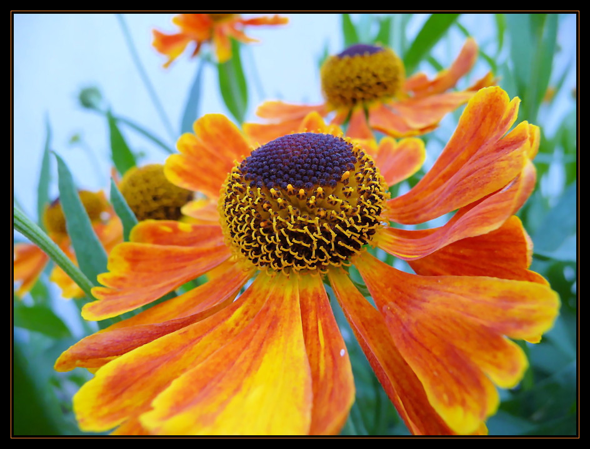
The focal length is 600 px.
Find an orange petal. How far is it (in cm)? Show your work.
Position in the image: (162, 363)
Edge pixels: (77, 419), (269, 292)
Span in the image = √((269 - 77)² + (419 - 292)²) = 230 px
Real span ≈ 2.5 cm
Depth = focal length · real span / span in the image = 600 · 2.5 / 230 = 6.5 cm
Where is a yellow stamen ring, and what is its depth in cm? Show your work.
Position in the image: (302, 204)
Edge pixels: (222, 224), (383, 183)
Span in the image = √((383 - 222)² + (224 - 183)²) = 166 px
Real span ≈ 2.2 cm
Depth = focal length · real span / span in the image = 600 · 2.2 / 166 = 8.0 cm
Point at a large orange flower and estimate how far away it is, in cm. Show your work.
Position in the image: (292, 263)
Edge pixels: (55, 365), (520, 230)
Span in the image = √((520 - 55)² + (365 - 230)²) = 484 px
Real span ≈ 5.7 cm
Depth = focal length · real span / span in the image = 600 · 5.7 / 484 = 7.1 cm
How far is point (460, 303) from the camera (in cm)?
6.3
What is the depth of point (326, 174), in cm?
7.7
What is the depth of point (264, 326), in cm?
7.2
